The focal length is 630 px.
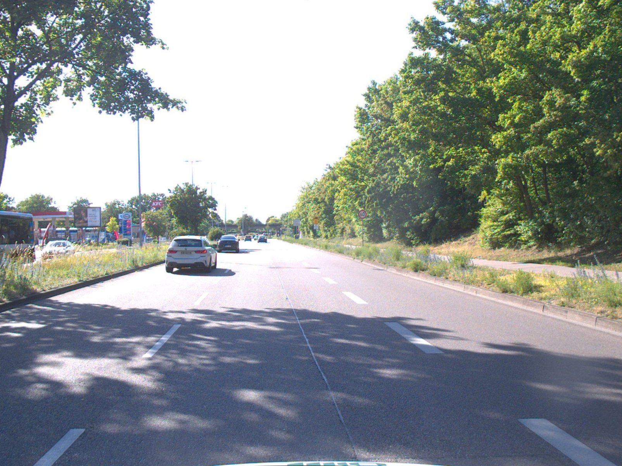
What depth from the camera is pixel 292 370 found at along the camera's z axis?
727 centimetres

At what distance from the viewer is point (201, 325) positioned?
35.1 feet

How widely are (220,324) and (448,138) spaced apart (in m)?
15.7

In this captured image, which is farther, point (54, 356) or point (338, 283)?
point (338, 283)

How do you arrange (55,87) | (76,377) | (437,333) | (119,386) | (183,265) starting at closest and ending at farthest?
(119,386), (76,377), (437,333), (55,87), (183,265)

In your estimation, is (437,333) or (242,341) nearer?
(242,341)

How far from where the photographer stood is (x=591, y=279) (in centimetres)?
1367

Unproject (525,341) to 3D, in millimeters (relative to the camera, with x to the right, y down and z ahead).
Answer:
(3122, 1501, 9188)

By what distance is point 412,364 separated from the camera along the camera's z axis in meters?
7.57

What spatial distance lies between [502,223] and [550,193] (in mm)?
3743

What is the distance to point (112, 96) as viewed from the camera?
2026 centimetres

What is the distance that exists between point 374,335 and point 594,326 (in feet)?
12.6

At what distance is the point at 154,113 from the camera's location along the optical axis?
18964mm

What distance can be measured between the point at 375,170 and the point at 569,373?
42.5 metres

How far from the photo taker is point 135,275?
2351cm

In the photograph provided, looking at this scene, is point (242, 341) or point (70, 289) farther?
point (70, 289)

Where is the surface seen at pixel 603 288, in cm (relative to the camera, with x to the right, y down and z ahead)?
(529, 96, 1144)

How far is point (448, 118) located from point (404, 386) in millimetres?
18683

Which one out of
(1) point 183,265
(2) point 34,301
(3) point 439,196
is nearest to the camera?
(2) point 34,301

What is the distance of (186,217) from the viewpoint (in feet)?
221

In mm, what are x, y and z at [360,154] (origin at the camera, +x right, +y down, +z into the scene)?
(4020, -6162, 51454)

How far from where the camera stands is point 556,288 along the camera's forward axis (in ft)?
46.1

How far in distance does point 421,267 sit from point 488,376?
17.1m
